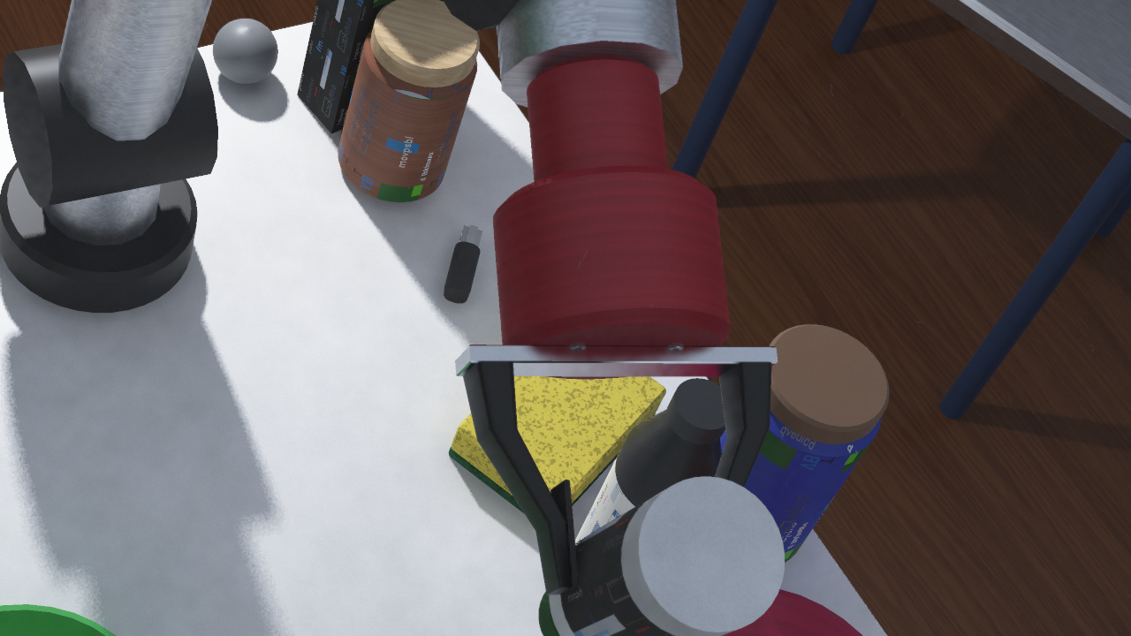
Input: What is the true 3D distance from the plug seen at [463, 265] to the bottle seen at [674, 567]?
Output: 60.1 centimeters.
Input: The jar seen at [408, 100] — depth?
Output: 110.8 centimeters.
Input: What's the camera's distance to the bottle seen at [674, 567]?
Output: 56.4 centimeters.
